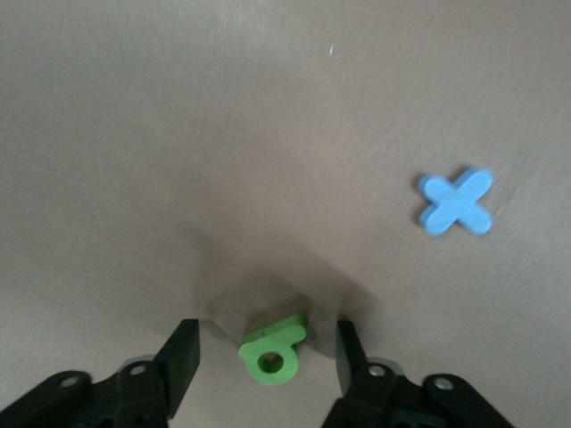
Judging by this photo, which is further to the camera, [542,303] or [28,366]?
[28,366]

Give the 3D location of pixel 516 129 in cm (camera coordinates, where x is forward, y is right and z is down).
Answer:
(12.6, 8.4, -3.3)

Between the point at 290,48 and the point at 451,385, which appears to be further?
the point at 290,48

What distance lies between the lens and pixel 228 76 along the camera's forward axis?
132 mm

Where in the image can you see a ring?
(272, 352)

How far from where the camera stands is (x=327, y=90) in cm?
12.9

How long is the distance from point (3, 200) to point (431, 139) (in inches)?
7.16

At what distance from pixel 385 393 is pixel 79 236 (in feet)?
0.451

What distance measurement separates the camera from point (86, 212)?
0.148 metres

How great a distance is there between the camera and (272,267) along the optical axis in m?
0.146

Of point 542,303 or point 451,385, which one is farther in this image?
point 542,303

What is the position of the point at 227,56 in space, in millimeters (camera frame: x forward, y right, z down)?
(130, -23, -61)

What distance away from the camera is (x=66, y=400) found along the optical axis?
0.097m

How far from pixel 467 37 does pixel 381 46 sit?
0.099 ft

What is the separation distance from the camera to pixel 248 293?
0.489ft

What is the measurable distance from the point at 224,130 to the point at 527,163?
0.116 m

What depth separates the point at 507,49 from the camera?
12.1cm

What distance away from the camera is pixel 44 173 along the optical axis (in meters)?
0.146
